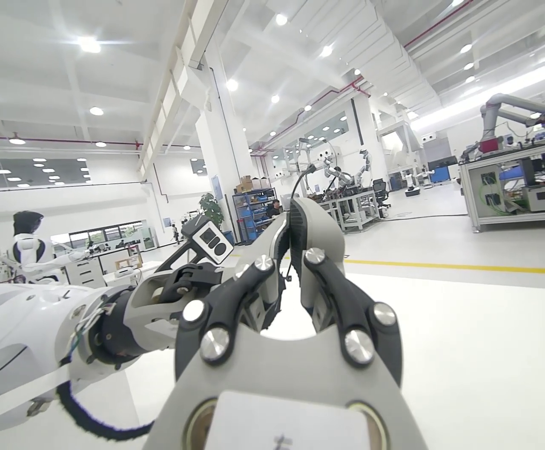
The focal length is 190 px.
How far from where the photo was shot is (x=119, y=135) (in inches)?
233.69

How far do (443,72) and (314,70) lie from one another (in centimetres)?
393.3

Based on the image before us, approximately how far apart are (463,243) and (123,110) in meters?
7.521

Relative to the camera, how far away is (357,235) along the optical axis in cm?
368.2

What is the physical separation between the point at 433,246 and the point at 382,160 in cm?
435.4

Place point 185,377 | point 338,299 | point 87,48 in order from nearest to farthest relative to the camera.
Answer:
point 185,377
point 338,299
point 87,48

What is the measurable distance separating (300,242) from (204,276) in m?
0.101

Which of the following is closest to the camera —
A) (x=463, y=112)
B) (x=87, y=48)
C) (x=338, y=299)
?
(x=338, y=299)

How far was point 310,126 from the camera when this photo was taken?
6858 millimetres

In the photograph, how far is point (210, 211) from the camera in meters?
4.714

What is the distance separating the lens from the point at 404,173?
590.1 cm

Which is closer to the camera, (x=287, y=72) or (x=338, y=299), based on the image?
(x=338, y=299)

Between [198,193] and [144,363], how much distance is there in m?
6.997

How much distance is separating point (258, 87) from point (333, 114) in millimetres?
2896

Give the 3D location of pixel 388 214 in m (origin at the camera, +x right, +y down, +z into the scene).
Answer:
(2.392, 0.098, 4.522)

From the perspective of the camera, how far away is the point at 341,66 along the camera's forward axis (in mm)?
4600

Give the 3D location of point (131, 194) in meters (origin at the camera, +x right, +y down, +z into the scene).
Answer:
(-5.315, -0.539, 6.410)

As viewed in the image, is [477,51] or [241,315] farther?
[477,51]

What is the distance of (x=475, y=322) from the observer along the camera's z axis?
13.53 inches

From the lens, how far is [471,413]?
219 mm

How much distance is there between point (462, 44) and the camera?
4599 millimetres

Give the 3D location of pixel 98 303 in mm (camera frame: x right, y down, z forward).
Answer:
(-174, 85, 173)

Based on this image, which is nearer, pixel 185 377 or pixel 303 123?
pixel 185 377
